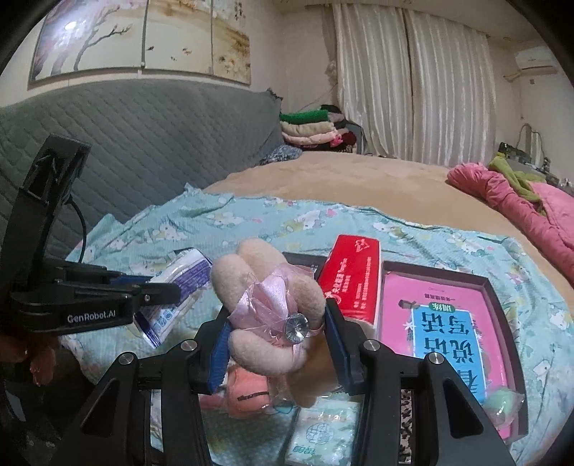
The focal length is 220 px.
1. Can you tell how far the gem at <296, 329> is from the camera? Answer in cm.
9.8 centimetres
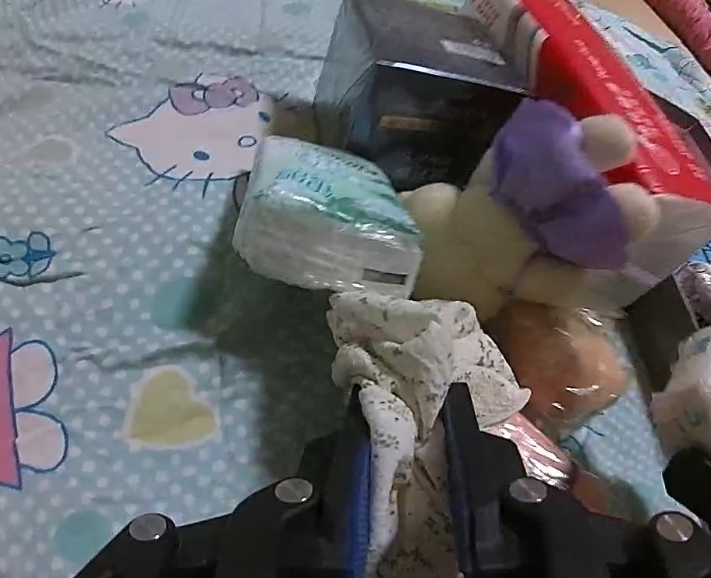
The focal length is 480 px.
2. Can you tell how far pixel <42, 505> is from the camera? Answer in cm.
10.4 centimetres
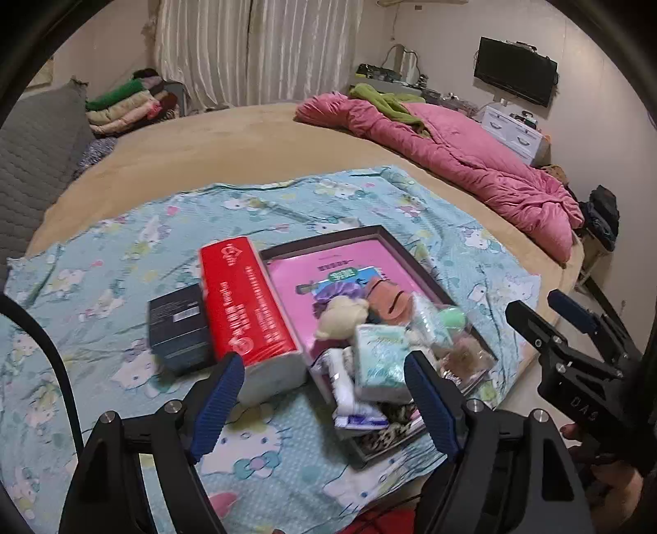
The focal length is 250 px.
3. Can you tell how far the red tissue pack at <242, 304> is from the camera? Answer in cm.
23.5 centimetres
